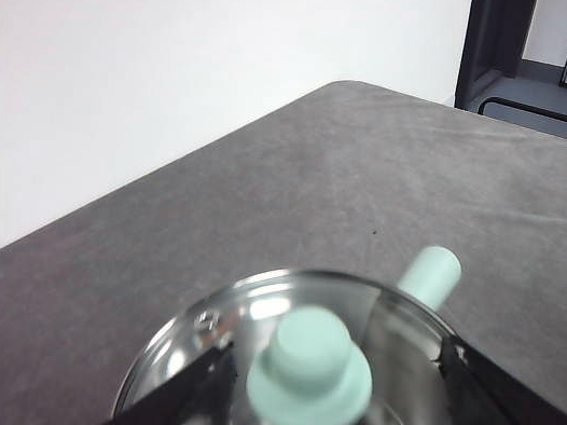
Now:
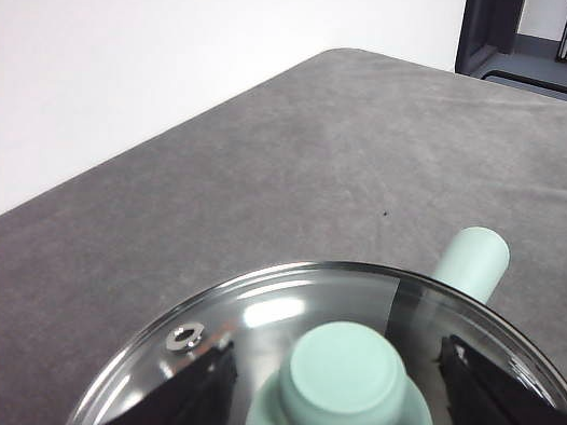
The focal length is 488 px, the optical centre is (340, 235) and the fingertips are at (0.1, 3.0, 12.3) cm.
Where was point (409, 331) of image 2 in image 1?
[371, 325]
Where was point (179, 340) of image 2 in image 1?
[203, 322]
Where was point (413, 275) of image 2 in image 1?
[377, 283]
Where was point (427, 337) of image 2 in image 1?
[384, 329]
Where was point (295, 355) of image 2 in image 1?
[282, 329]
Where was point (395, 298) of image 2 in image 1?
[364, 300]
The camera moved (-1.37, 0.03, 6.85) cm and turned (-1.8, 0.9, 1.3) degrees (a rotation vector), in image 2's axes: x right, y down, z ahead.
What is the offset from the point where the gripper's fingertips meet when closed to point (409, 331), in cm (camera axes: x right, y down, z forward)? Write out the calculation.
Same point in image 1: (371, 325)
Lens distortion: small
With the camera's turn undone = (371, 325) rotated by (1.8, -0.9, -1.3) degrees = (365, 309)
Disparity in x = 365 - 409 = -44 px
Pixels from centre = 365 - 340 = 25 px
Depth = (focal length × move right - pixels from centre × move ahead) / disparity = (488 × (-1.37) - 25 × 6.85) / (-44) = (-668.56 - 171.25) / (-44) = -839.81 / (-44) = 19.1 cm
Right of the camera = (x - centre x) × depth / focal length = (409 - 340) × 19.1 / 488 = 2.7 cm
Down from the camera = (y - centre y) × depth / focal length = (331 - 235) × 19.1 / 488 = 3.8 cm
Offset = (right, down, depth) - fingertips = (2.7, 3.8, 19.1) - (0.1, 3.0, 12.3) = (2.6, 0.8, 6.8) cm
Between the fingers? no
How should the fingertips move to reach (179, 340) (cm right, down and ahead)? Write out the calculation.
Same point in image 1: (203, 322)
Lens distortion: small
With the camera's turn undone = (203, 322) rotated by (1.8, -0.9, -1.3) degrees = (197, 310)
Disparity in y = 310 - 340 = -30 px
Pixels from centre = 310 - 235 = 75 px
Depth = (focal length × move down - pixels from centre × move ahead) / disparity = (488 × 0.03 - 75 × 6.85) / (-30) = (14.64 - 513.75) / (-30) = -499.11 / (-30) = 16.6 cm
Right of the camera = (x - centre x) × depth / focal length = (179 - 340) × 16.6 / 488 = -5.5 cm
Down from the camera = (y - centre y) × depth / focal length = (340 - 235) × 16.6 / 488 = 3.6 cm
Offset = (right, down, depth) - fingertips = (-5.5, 3.6, 16.6) - (0.1, 3.0, 12.3) = (-5.6, 0.6, 4.3) cm
Between the fingers? no
